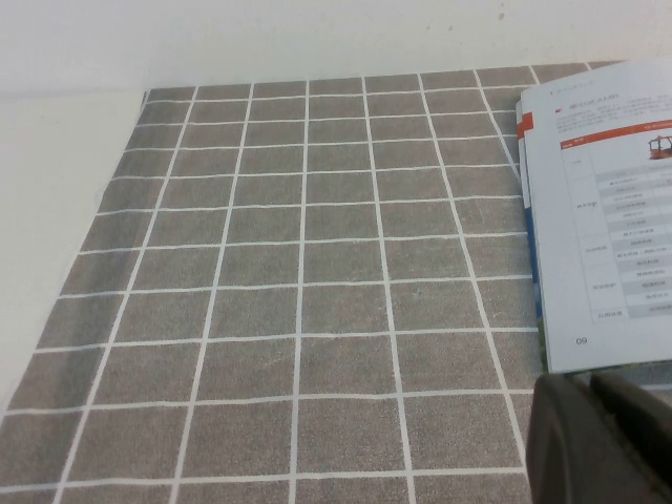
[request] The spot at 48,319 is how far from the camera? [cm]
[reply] That's 36.7 cm.
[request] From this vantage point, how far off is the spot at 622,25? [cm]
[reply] 57.3 cm from the camera.
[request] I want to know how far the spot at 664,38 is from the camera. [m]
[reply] The depth is 0.583 m.
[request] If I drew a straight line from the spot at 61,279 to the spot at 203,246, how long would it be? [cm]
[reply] About 8.8 cm.
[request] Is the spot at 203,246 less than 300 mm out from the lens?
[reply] no
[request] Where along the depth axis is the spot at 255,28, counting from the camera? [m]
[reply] Roughly 0.559 m.
